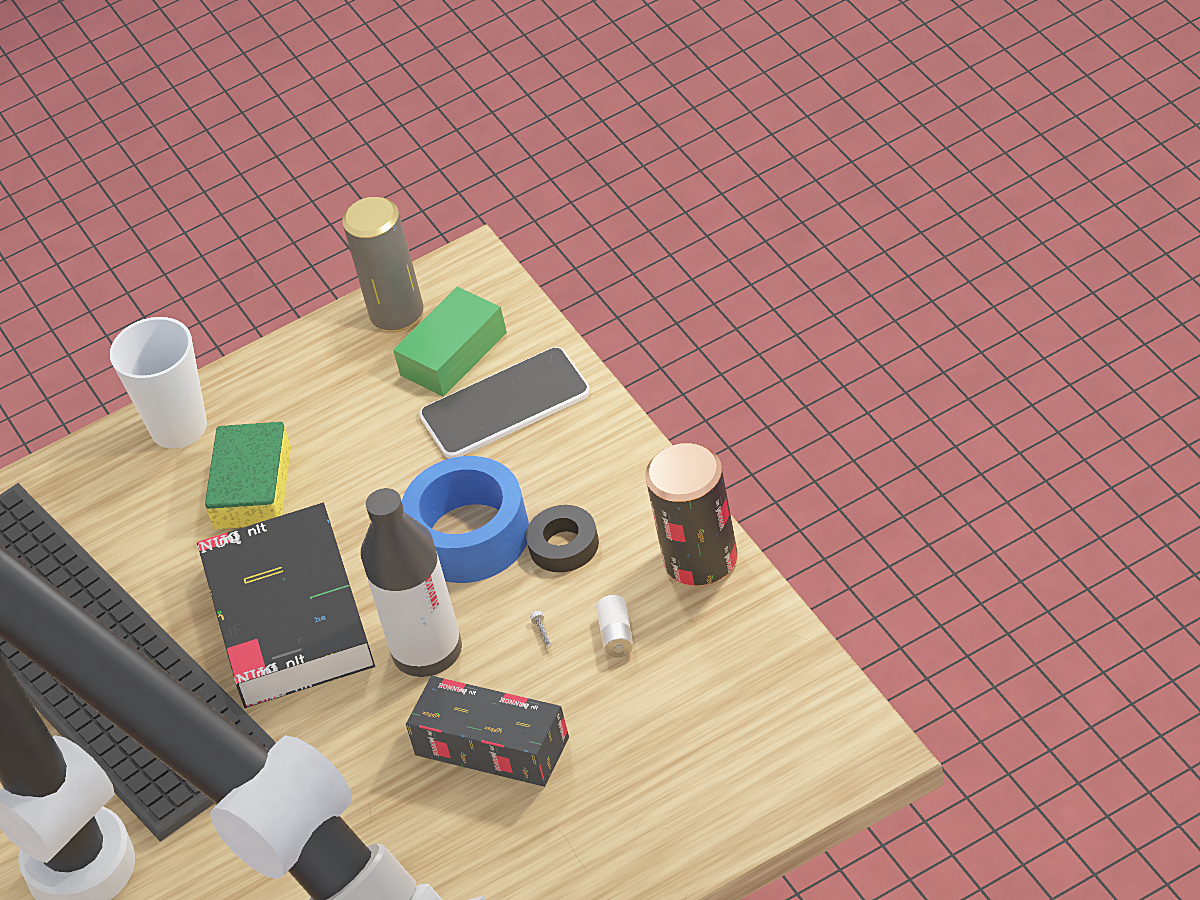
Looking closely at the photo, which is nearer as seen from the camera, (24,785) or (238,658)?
(24,785)

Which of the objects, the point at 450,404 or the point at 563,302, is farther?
the point at 563,302

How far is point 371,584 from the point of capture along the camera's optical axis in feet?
9.865

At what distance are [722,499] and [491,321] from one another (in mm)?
381

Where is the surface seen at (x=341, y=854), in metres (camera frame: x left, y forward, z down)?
(0.188, 2.578, 0.294)

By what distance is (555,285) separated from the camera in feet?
14.141

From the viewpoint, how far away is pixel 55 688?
311.1 centimetres

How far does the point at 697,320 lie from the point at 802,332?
5.13 inches

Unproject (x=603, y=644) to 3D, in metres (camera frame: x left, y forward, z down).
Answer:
(-0.003, 3.051, 0.167)

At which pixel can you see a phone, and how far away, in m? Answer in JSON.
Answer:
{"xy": [504, 402], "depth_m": 3.273}

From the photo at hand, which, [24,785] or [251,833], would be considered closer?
[251,833]

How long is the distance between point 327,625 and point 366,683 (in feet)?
0.200

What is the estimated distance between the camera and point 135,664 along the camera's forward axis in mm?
2612

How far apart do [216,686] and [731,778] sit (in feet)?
1.537

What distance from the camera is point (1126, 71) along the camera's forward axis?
4.412m

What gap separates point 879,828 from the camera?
3.701m

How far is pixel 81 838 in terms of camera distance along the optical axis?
9.611 ft

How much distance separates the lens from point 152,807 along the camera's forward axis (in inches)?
118.35
